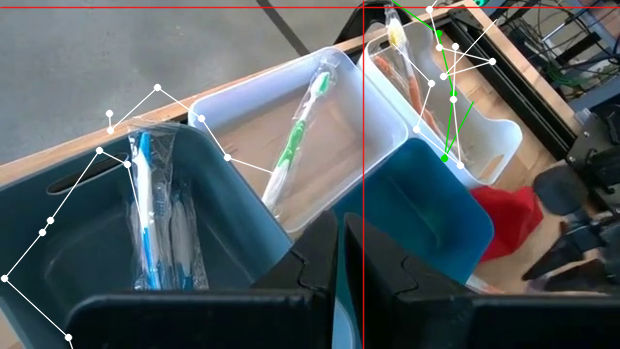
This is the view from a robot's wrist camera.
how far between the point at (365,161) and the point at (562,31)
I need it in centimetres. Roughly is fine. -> about 281 cm
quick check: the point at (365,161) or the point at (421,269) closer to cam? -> the point at (421,269)
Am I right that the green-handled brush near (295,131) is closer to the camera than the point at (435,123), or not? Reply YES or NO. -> YES
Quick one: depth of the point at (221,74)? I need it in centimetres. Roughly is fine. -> about 141 cm
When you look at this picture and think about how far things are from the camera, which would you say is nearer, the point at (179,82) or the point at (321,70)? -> the point at (321,70)
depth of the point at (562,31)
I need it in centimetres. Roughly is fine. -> about 228 cm
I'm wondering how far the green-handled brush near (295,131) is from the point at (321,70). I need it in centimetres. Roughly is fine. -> about 8 cm
